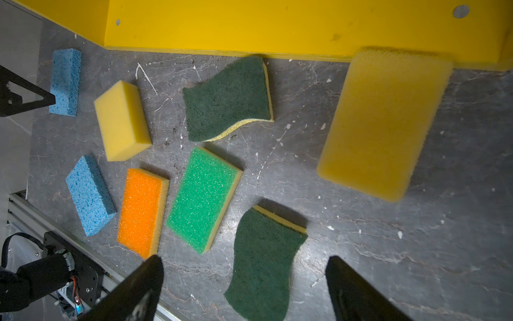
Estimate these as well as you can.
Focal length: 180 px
<question>To close the gap between the orange sponge at 143,211 and the yellow sponge at 383,122 by moving only the orange sponge at 143,211, which way should the arm slide it in the image, left or right?</question>
<answer>right</answer>
<question>Shifting the yellow sponge at 383,122 which way, left or right in the camera view, would widen the horizontal gap between it and the orange sponge at 143,211?</question>
<answer>right</answer>
<question>Starting a slow downward pan at the top of the picture, which would a viewer see before the other: the yellow sponge at 383,122 or the bright green sponge at 204,198?</question>
<answer>the yellow sponge</answer>
<question>If this scene were split into depth-ordered layers for compositing, would the layer for the yellow sponge at 383,122 sit above the layer for the bright green sponge at 204,198?</question>
<answer>yes</answer>
